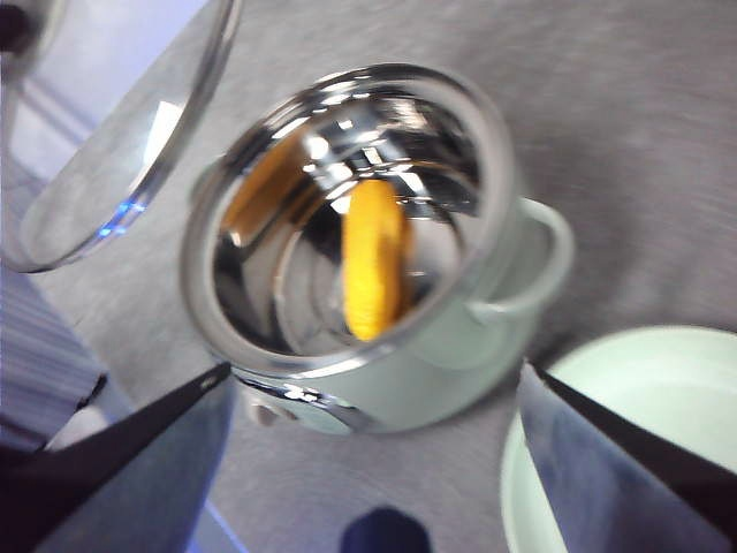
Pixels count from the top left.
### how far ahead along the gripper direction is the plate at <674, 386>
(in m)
0.158 m.

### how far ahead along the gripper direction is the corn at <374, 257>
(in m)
0.229 m.

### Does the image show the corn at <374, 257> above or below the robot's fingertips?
Above.

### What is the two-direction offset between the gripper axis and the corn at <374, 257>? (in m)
Left 0.001 m and down 0.048 m.

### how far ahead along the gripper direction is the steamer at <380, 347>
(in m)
0.126 m.

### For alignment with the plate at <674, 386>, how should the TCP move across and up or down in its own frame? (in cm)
Right 18.2 cm and down 10.7 cm.

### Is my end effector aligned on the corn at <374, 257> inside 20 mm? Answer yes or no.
No.

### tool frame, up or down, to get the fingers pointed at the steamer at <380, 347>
Down.

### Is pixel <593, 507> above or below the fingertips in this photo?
Below.

